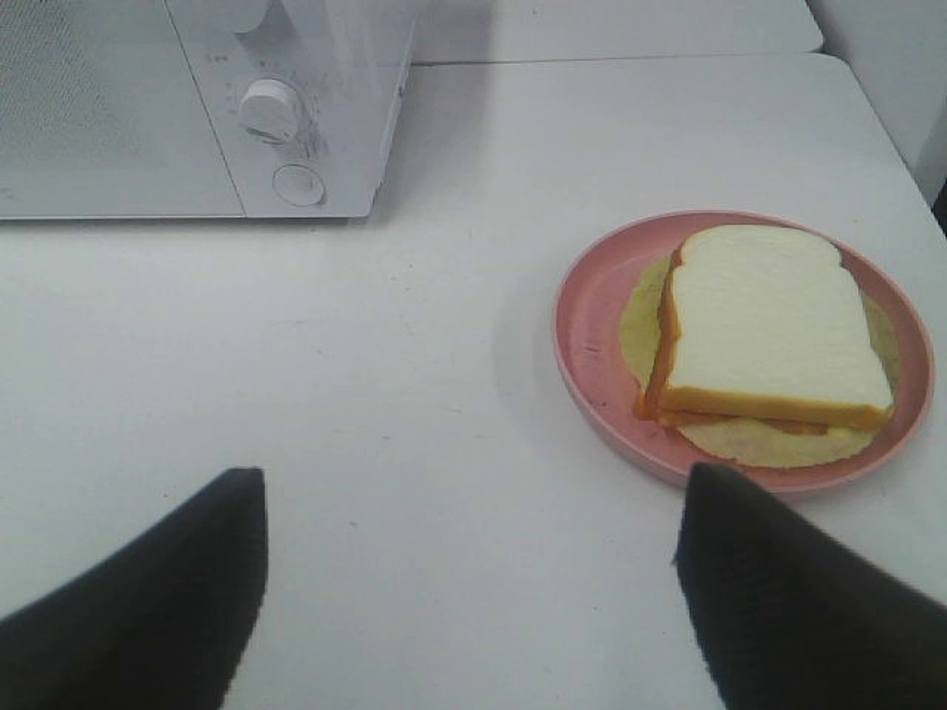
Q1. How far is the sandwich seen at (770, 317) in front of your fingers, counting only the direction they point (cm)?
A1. 27.7cm

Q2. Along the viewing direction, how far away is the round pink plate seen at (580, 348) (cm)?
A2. 45.9cm

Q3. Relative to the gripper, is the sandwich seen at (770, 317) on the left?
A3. No

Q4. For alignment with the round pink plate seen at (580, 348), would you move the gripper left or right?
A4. Right

